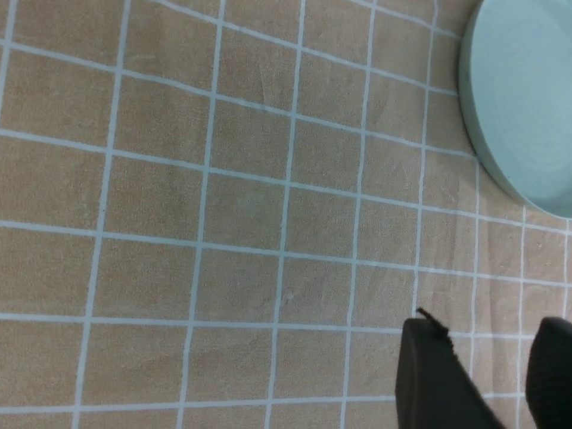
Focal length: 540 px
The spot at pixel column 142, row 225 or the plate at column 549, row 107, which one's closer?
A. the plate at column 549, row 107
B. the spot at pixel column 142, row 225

B

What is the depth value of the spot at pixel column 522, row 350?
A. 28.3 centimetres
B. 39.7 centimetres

B

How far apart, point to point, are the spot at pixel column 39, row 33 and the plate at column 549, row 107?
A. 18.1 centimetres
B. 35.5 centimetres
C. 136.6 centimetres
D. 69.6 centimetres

B

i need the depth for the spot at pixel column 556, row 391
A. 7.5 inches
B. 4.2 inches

B

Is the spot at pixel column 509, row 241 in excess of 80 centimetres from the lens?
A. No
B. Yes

A

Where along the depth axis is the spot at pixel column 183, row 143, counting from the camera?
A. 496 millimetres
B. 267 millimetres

B

